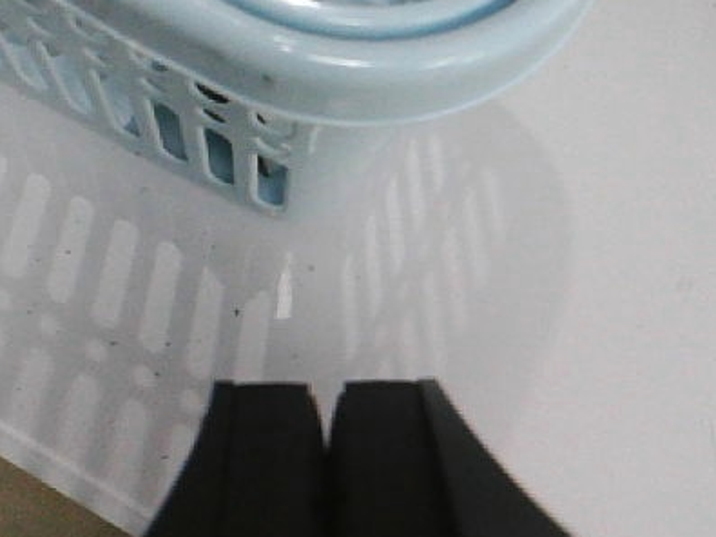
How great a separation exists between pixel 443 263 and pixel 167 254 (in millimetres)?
107

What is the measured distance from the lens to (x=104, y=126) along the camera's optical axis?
32.9 centimetres

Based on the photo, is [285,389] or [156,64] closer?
[285,389]

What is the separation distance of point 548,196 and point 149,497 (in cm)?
19.3

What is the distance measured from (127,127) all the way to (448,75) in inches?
7.42

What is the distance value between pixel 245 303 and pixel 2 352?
88mm

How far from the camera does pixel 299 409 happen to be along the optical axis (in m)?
0.107

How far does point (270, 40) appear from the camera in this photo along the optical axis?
0.161 m

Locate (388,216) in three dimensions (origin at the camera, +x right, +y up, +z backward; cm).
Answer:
(1.2, 2.1, -35.5)

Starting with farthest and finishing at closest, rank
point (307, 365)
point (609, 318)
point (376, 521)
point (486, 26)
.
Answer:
point (609, 318) → point (307, 365) → point (486, 26) → point (376, 521)

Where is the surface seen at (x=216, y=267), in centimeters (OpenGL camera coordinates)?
(-5.4, 0.0, -33.8)

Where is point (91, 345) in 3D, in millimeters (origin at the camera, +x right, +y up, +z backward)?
(-97, -28, -323)

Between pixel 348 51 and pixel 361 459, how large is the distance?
87 millimetres

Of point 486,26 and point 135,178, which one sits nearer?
point 486,26

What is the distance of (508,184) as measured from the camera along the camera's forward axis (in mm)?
367

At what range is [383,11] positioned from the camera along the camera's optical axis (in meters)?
0.166

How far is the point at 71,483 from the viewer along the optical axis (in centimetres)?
30.9

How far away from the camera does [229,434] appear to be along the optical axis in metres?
0.102

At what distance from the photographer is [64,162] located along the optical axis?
0.341m

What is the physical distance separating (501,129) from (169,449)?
0.604ft

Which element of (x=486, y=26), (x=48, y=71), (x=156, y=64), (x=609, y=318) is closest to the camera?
(x=486, y=26)

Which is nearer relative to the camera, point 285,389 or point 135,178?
point 285,389

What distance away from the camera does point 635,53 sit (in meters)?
0.394
